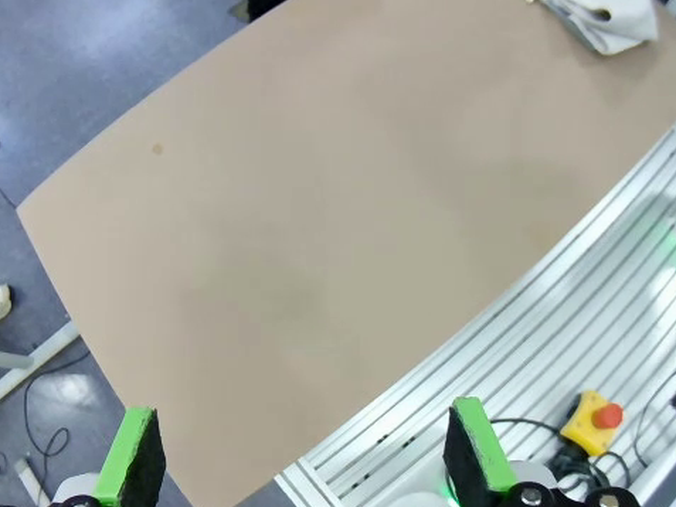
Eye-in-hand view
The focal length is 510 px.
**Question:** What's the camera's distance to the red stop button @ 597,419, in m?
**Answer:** Measured from the camera, the red stop button @ 597,419 is 0.663 m away.

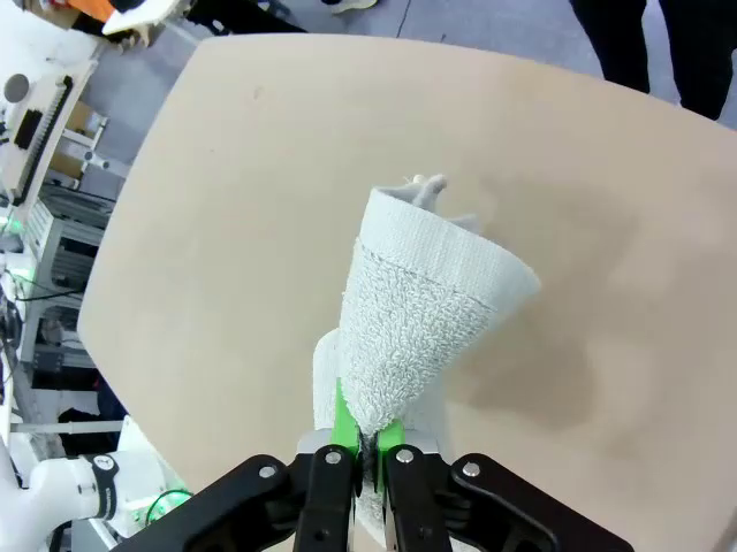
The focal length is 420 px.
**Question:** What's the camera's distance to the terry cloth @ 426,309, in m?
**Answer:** Measured from the camera, the terry cloth @ 426,309 is 0.121 m away.

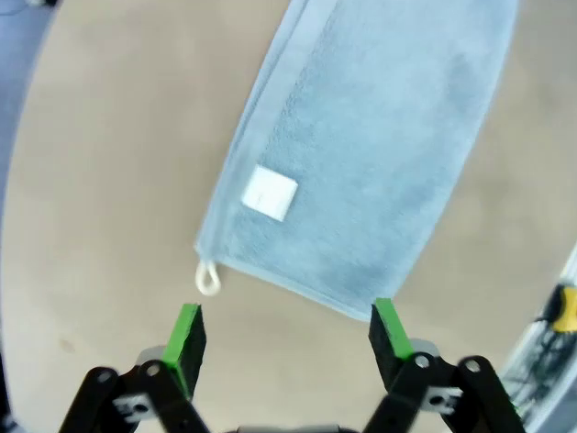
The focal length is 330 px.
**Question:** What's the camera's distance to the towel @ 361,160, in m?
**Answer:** Measured from the camera, the towel @ 361,160 is 0.251 m away.

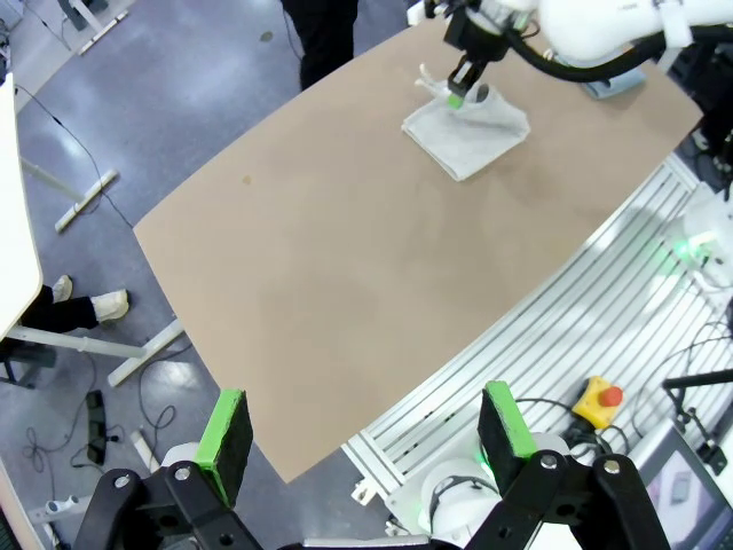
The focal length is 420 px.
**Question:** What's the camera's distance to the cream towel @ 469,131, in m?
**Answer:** Measured from the camera, the cream towel @ 469,131 is 0.738 m away.

